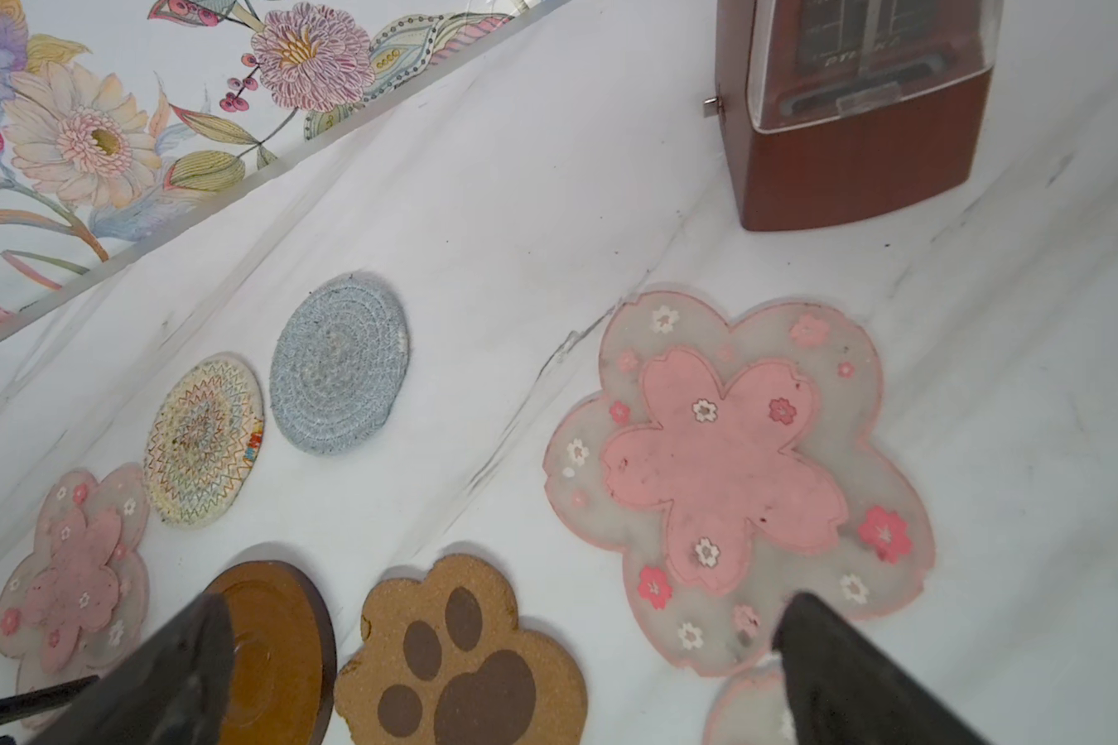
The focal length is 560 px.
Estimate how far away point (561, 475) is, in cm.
27.2
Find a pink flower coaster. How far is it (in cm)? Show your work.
Location: (715, 468)
Edge pixels: (572, 529), (877, 410)
Span in pixels = √((877 - 572)² + (529 - 410)²) = 327 px
Real span ≈ 13.8 cm
Depth = focal length × real span / span in pixels = 560 × 13.8 / 327 = 23.6 cm
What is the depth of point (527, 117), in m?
0.356
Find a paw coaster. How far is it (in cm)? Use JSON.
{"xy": [462, 695], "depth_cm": 25.5}
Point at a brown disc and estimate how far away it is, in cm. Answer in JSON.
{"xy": [285, 654], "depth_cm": 29.4}
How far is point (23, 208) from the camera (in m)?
0.479
